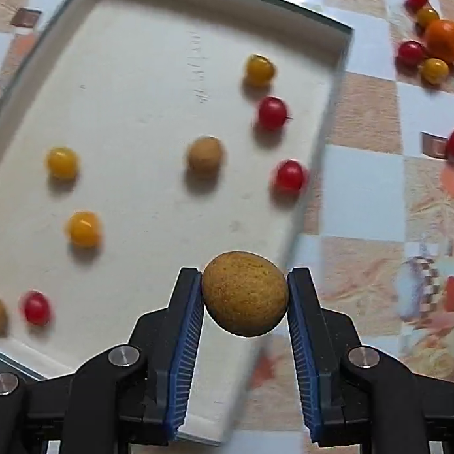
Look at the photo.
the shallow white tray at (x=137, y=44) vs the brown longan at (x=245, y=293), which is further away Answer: the shallow white tray
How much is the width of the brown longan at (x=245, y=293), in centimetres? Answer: 2.4 cm
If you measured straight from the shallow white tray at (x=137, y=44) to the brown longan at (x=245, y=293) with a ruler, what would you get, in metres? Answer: 0.239 m
